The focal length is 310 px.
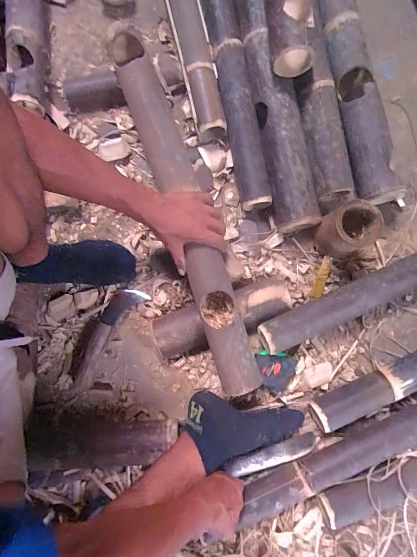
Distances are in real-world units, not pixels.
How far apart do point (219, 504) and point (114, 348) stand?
0.335 meters

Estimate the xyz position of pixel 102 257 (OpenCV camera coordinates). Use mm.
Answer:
(-220, -44, 638)

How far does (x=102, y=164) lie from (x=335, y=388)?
0.603m

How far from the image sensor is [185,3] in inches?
26.44

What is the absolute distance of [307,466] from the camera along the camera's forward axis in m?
0.581

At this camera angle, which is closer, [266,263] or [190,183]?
[190,183]

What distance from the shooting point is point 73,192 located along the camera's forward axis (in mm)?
436

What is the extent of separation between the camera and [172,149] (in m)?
0.577

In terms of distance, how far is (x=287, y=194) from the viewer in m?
0.592

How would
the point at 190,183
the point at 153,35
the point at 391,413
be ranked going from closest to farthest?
1. the point at 190,183
2. the point at 391,413
3. the point at 153,35

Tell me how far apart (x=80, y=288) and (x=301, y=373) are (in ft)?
1.607

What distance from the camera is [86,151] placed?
452 mm

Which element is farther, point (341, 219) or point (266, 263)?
point (266, 263)

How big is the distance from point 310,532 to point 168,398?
38.3 cm

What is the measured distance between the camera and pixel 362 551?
608mm

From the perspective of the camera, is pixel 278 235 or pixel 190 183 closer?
pixel 190 183

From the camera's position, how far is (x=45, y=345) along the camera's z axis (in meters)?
0.619

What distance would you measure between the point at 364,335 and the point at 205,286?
0.362 metres

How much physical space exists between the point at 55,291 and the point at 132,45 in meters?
0.520

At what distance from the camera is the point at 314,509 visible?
2.017 ft

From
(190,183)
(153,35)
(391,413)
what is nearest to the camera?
(190,183)

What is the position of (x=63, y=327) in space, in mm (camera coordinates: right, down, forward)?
(-298, 101, 633)

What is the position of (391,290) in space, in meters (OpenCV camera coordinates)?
(0.341, 0.023, 0.572)
